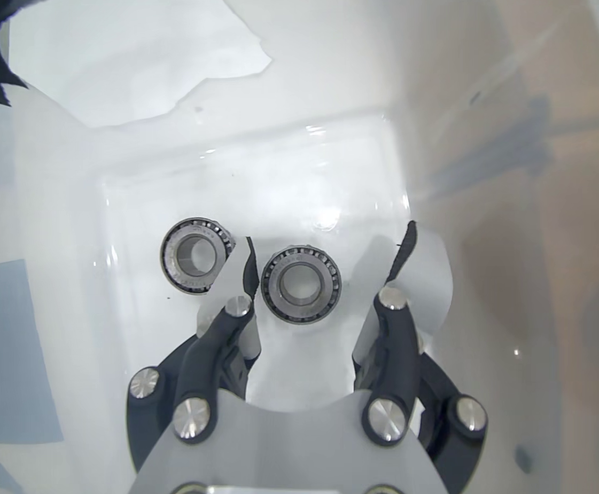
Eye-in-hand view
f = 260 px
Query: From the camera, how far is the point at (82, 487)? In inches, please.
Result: 5.3in
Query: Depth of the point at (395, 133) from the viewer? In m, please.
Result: 0.117m
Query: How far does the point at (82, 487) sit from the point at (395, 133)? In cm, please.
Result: 26.3cm
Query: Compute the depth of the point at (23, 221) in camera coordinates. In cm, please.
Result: 13.2cm
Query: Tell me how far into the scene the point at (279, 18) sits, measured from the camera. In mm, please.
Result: 121mm
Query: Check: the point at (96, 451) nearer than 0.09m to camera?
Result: no
